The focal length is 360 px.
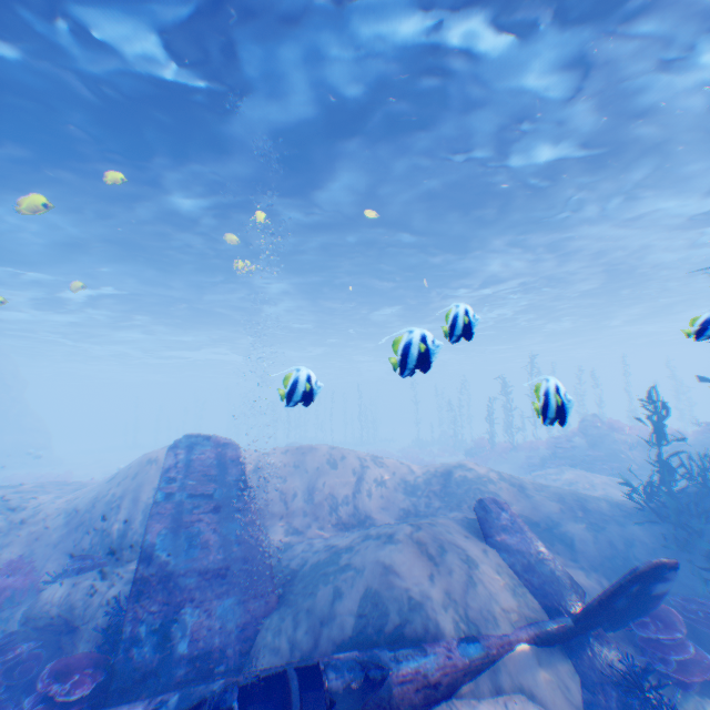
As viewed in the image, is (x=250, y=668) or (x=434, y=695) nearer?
(x=434, y=695)

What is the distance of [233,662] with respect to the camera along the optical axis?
5773mm

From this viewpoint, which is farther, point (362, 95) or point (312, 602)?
point (362, 95)

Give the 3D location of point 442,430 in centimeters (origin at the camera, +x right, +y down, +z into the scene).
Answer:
(1038, 906, 4231)

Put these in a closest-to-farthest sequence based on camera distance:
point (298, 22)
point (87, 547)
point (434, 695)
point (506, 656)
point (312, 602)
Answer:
1. point (434, 695)
2. point (506, 656)
3. point (312, 602)
4. point (298, 22)
5. point (87, 547)

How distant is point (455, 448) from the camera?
35688mm

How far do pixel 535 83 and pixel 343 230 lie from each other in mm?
9004

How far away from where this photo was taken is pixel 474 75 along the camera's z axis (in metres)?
8.98

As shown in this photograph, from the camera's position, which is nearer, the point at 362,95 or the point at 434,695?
the point at 434,695

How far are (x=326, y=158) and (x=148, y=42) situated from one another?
5.31 metres

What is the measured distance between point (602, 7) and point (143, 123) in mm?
11572

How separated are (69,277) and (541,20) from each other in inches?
977

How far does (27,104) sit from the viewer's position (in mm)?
9352

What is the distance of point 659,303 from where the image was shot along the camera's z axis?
31.1m

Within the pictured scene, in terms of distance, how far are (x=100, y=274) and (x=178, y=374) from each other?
184 ft

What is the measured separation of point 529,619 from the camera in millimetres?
5656

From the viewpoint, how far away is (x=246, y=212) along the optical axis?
1473 cm

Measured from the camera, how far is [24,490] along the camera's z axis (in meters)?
13.2

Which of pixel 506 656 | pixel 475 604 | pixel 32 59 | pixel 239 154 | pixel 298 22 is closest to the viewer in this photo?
pixel 506 656

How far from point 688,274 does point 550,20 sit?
80.8ft

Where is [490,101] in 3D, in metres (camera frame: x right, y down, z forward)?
(3.74, -6.97, 9.76)

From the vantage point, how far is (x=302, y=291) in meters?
24.6

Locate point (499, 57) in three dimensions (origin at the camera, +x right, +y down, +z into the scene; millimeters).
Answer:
(3473, -7145, 8516)
